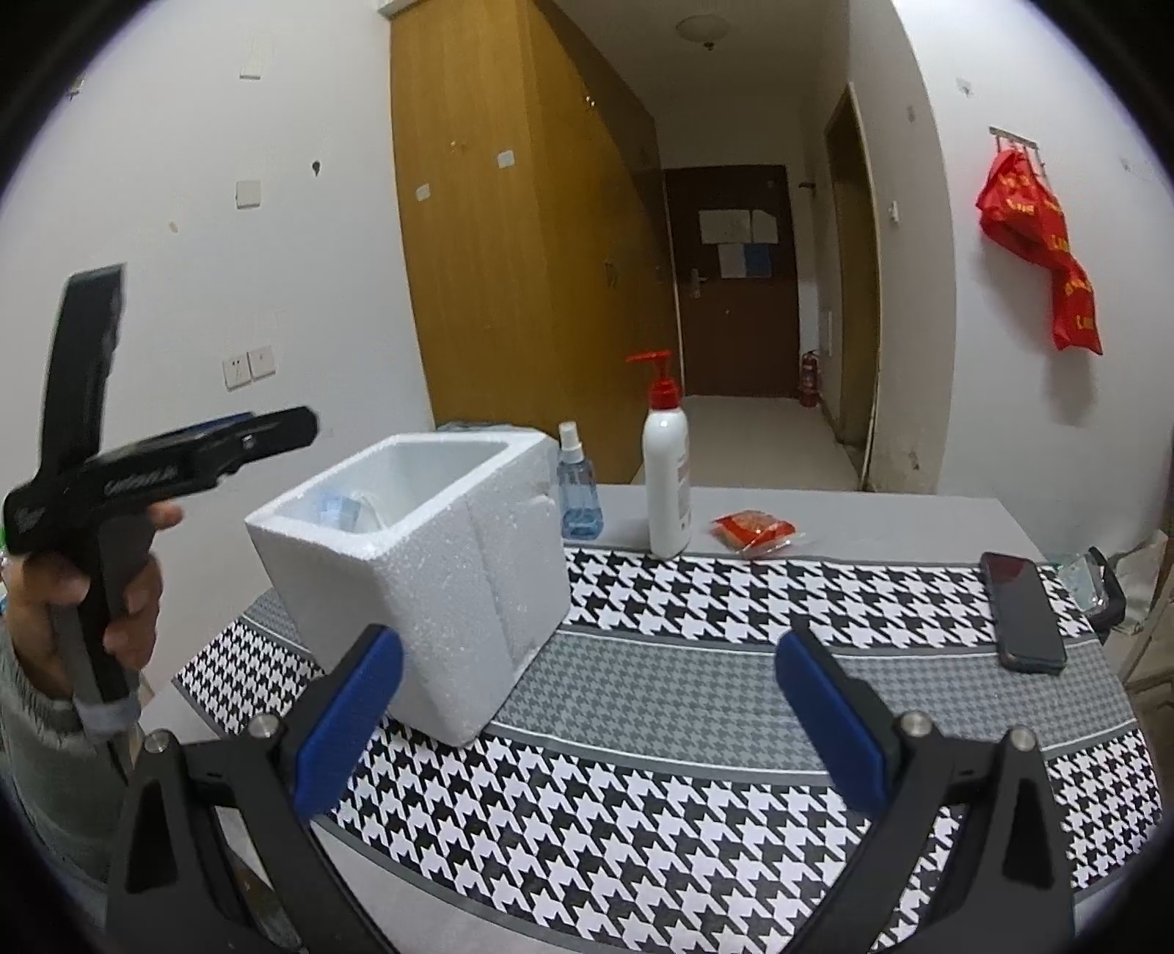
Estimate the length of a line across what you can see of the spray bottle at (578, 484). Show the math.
Physical size ≈ 13.2 cm
Edge pixels: (574, 423), (583, 540)
Size in pixels = √((583 - 574)² + (540 - 423)²) = 117 px
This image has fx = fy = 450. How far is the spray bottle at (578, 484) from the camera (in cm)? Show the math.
Distance = focal length × physical size / size in pixels = 450 × 13.2 / 117 = 50.8 cm
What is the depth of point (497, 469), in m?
0.278
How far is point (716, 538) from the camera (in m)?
0.471
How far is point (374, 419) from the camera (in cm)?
144.9
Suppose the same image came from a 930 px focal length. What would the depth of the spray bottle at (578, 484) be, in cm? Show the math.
Distance = focal length × physical size / size in pixels = 930 × 13.2 / 117 = 104.9 cm
